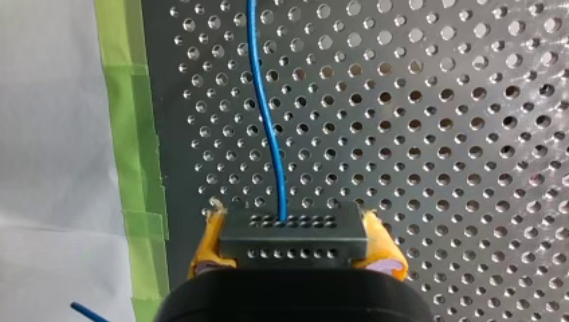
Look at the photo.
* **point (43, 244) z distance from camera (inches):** 16.2
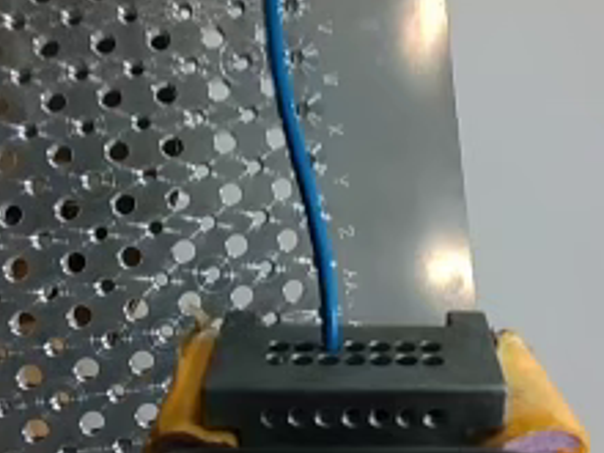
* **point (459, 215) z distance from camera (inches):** 12.8
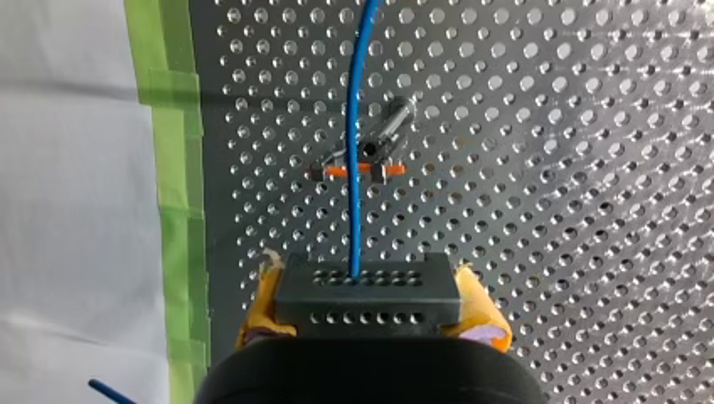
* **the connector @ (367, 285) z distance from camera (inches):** 4.6
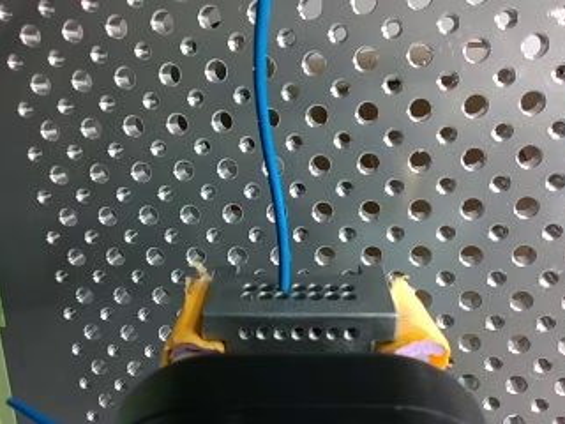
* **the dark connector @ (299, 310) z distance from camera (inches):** 4.3
